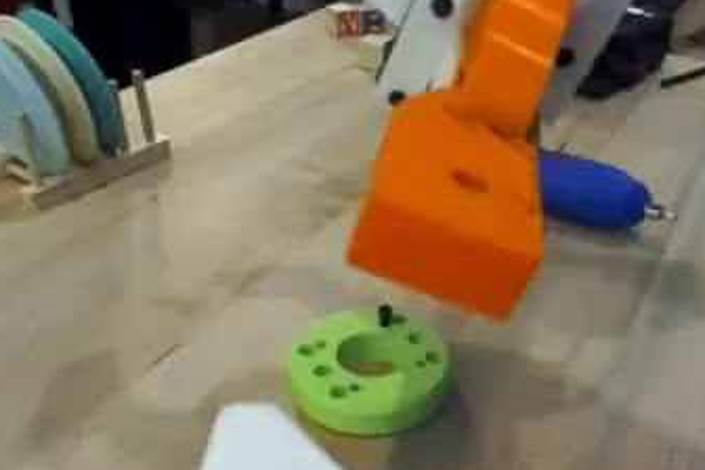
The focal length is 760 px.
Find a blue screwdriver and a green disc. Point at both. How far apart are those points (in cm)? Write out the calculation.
Blue screwdriver: at (596, 196), depth ≈ 54.9 cm
Green disc: at (368, 368), depth ≈ 42.9 cm
Difference in the image plane ≈ 19.4 cm
Depth difference = 54.9 - 42.9 = 12.0 cm
Total distance = √(difference in the image plane² + depth difference²) = √(19.4² + 12.0²) = 22.8 cm
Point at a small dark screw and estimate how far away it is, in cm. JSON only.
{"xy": [441, 5], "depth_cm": 27.4}
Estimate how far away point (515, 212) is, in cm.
16.5
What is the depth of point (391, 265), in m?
0.159
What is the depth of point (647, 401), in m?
0.425
